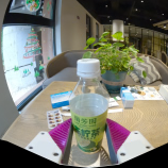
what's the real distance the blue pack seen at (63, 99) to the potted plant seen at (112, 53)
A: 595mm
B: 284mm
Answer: B
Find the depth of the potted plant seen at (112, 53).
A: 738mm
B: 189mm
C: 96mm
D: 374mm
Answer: D
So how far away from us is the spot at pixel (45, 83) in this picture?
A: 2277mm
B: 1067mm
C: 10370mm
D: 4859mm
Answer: B
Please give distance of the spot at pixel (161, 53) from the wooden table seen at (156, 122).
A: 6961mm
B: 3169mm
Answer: B
